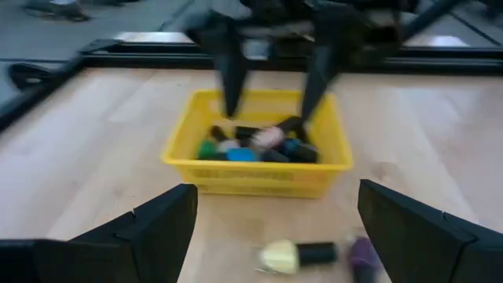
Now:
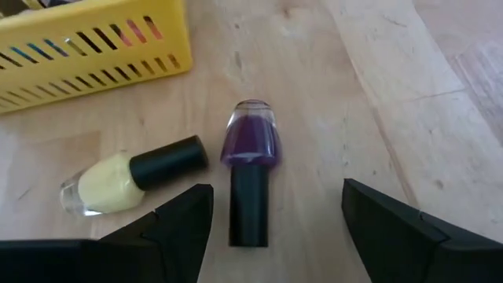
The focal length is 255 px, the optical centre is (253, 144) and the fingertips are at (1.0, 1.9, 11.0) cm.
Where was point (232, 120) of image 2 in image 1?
[352, 237]
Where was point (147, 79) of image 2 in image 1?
[293, 196]
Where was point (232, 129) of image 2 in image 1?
[352, 241]
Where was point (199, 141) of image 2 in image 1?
[334, 246]
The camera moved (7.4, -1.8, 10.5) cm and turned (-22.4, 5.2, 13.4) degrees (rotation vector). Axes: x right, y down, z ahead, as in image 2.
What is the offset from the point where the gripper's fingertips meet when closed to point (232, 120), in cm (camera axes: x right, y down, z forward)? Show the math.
In image 1: (352, 237)
Lens distortion: small
With the camera's turn undone = (352, 237) rotated by (22.4, -5.2, -13.4) degrees = (329, 112)
Shift in x = 329 − 232 = 97 px
Pixels from centre = 329 − 253 = 76 px
Depth = (focal length × move right − pixels from centre × move ahead) / shift = (255 × 7.4 − 76 × 10.5) / 97 = (1887 − 798) / 97 = 1089 / 97 = 11.2 cm
Right of the camera = (x − centre x) × depth / focal length = (232 − 253) × 11.2 / 255 = -0.9 cm
Down from the camera = (y − centre y) × depth / focal length = (120 − 144) × 11.2 / 255 = -1.1 cm
From the fingertips = (right, down, depth) − fingertips = (-0.9, -1.1, 11.2) − (1.0, 1.9, 11.0) = (-1.9, -3.0, 0.2) cm
Would the fingertips close on that exact spot? no
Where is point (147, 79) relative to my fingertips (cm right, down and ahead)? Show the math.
In image 1: (293, 196)
Lens distortion: small
With the camera's turn undone = (293, 196) rotated by (22.4, -5.2, -13.4) degrees = (269, 88)
Shift in x = 269 − 147 = 122 px
Pixels from centre = 269 − 253 = 16 px
Depth = (focal length × move right − pixels from centre × move ahead) / shift = (255 × 7.4 − 16 × 10.5) / 122 = (1887 − 168) / 122 = 1719 / 122 = 14.1 cm
Right of the camera = (x − centre x) × depth / focal length = (147 − 253) × 14.1 / 255 = -5.9 cm
Down from the camera = (y − centre y) × depth / focal length = (79 − 144) × 14.1 / 255 = -3.6 cm
From the fingertips = (right, down, depth) − fingertips = (-5.9, -3.6, 14.1) − (1.0, 1.9, 11.0) = (-6.9, -5.5, 3.1) cm
Would the fingertips close on that exact spot? no
